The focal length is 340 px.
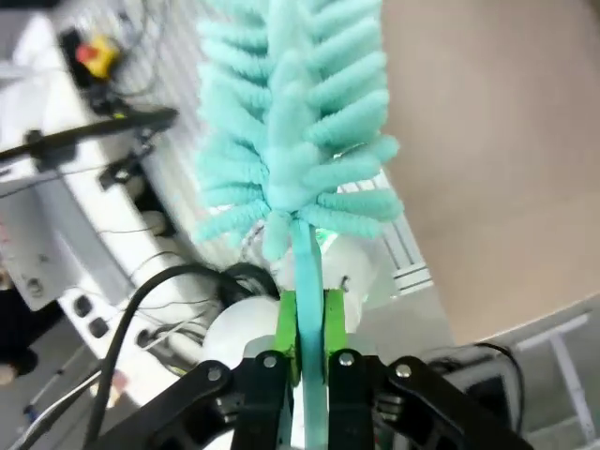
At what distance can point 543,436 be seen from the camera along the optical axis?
1572 mm

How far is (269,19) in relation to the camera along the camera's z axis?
93 millimetres

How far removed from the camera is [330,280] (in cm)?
52.9

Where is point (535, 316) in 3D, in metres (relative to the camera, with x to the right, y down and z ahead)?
(0.402, 0.144, 0.466)

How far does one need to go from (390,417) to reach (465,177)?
1.362 ft

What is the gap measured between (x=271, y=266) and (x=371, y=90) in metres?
0.652

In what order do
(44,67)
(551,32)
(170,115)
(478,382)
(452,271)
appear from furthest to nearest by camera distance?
(478,382) → (44,67) → (170,115) → (452,271) → (551,32)

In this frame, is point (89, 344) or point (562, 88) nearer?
point (562, 88)

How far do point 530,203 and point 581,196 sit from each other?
0.093 meters

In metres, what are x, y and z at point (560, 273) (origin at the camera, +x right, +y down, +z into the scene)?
(0.418, 0.067, 0.427)

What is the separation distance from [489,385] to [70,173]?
1.832m

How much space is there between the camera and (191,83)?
637 millimetres

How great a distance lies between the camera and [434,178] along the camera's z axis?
1.452 feet

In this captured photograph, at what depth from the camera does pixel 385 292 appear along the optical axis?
2.223ft

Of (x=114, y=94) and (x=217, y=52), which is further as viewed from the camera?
(x=114, y=94)

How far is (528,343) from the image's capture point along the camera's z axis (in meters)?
1.339

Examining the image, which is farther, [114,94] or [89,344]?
[89,344]

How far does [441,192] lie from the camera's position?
17.62 inches

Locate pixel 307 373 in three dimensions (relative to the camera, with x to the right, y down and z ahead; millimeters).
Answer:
(3, 54, 122)

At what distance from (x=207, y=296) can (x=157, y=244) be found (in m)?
0.166

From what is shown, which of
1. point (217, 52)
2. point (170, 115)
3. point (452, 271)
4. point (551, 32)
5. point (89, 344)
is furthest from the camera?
point (89, 344)

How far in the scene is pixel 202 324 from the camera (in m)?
0.738

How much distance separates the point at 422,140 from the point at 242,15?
382mm
